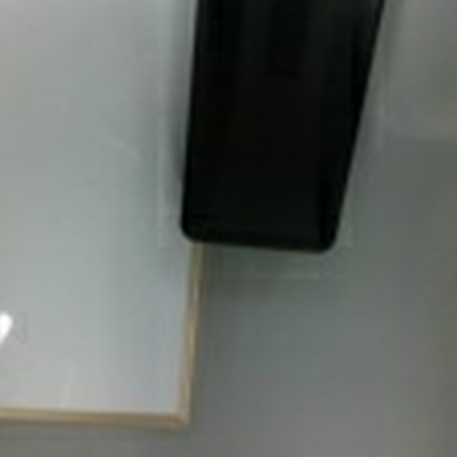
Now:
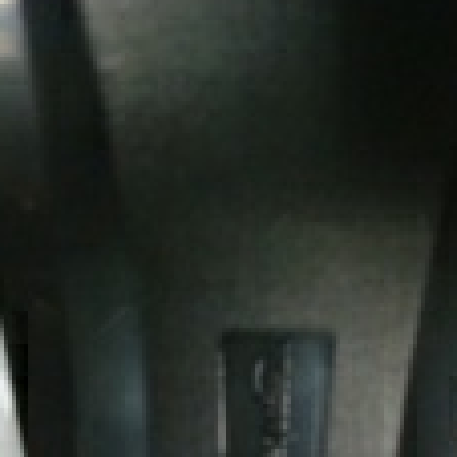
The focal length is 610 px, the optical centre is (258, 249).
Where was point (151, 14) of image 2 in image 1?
out of view
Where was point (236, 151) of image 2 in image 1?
out of view
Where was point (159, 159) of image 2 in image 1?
out of view
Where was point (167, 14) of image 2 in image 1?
out of view
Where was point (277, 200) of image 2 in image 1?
out of view
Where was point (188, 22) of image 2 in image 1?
out of view
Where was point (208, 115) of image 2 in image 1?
out of view
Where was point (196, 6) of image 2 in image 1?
out of view
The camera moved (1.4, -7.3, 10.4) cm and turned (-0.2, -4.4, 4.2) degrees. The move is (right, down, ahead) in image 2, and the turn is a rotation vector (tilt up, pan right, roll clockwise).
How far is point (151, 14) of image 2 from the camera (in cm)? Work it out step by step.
Same point in image 1: out of view, so can't triangulate
Depth ≈ 4.4 cm
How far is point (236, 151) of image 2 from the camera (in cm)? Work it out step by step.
Same point in image 1: out of view, so can't triangulate
Depth ≈ 4.7 cm
